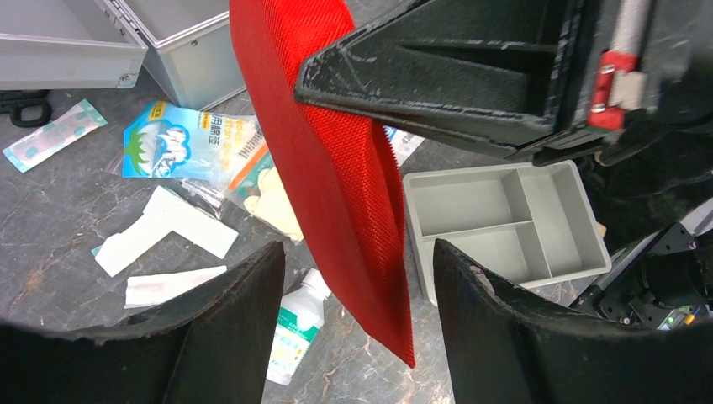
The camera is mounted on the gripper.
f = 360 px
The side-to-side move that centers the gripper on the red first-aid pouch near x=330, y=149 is 0.9 cm left.
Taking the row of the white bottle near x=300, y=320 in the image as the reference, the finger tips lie above it.
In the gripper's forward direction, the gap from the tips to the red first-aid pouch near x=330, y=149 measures 1.4 cm.
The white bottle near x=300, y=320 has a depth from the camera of 31.8 cm.
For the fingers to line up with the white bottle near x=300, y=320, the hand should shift 5.2 cm left.
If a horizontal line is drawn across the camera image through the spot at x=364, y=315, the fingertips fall above it.
